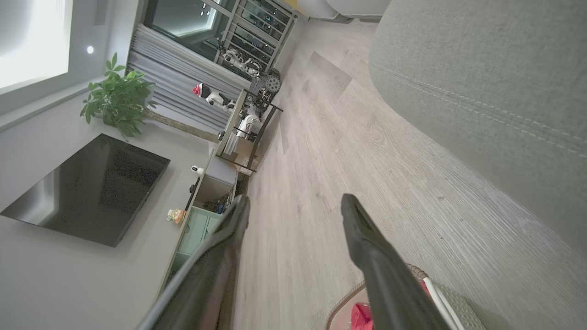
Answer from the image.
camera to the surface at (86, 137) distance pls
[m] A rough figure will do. 2.6
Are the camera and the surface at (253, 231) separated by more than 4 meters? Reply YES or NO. NO
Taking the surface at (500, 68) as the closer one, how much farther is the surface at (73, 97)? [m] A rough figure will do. 2.8
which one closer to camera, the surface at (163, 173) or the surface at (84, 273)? surface at (84, 273)
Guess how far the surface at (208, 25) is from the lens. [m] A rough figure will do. 3.6
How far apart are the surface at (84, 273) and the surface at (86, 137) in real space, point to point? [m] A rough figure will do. 1.8
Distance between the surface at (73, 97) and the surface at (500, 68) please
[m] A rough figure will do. 4.2
